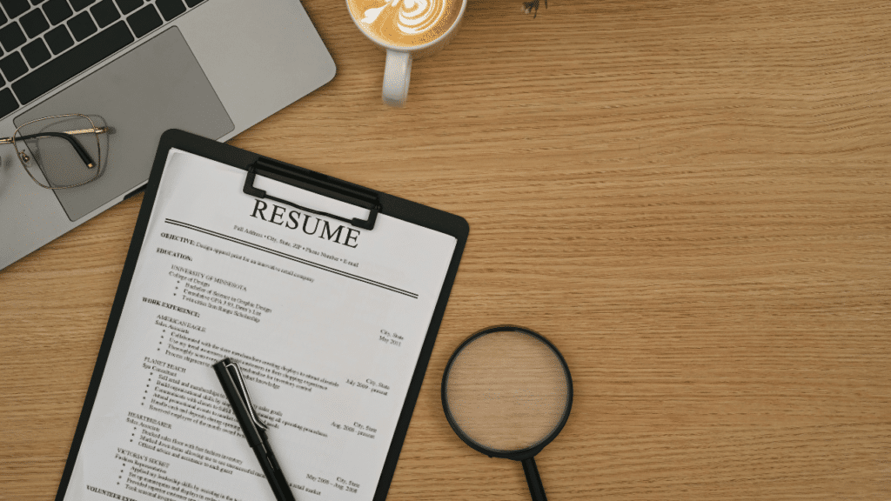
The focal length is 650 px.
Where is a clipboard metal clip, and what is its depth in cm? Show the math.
Pixel: (316, 187)
Edges: (248, 170), (379, 210)
Size in the image = sqrt((379 - 248)^2 + (210 - 170)^2) = 137 px
Physical size ≈ 9.6 cm
Distance from the camera = focal length * physical size / size in the image = 650 * 9.6 / 137 = 45.5 cm
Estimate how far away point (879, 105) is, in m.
0.46
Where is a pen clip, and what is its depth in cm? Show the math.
Pixel: (244, 391)
Edges: (227, 358), (261, 429)
Size in the image = sqrt((261 - 227)^2 + (429 - 358)^2) = 79 px
Physical size ≈ 5.3 cm
Distance from the camera = focal length * physical size / size in the image = 650 * 5.3 / 79 = 43.6 cm
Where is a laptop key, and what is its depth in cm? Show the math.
Pixel: (71, 63)
Edges: (16, 95), (128, 30)
Size in the image = sqrt((128 - 16)^2 + (95 - 30)^2) = 129 px
Physical size ≈ 8.8 cm
Distance from the camera = focal length * physical size / size in the image = 650 * 8.8 / 129 = 44.3 cm
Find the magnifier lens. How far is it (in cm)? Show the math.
Pixel: (507, 391)
Edges: (444, 381), (570, 401)
Size in the image = sqrt((570 - 444)^2 + (401 - 381)^2) = 128 px
Physical size ≈ 8.9 cm
Distance from the camera = focal length * physical size / size in the image = 650 * 8.9 / 128 = 45.2 cm
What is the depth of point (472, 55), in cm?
46.2
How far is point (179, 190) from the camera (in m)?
0.45
